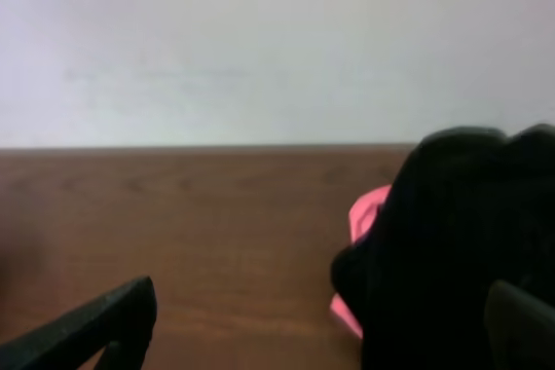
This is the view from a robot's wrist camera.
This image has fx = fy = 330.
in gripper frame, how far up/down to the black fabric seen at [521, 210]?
7.0 centimetres down

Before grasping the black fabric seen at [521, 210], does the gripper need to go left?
no

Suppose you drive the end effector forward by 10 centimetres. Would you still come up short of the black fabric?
yes

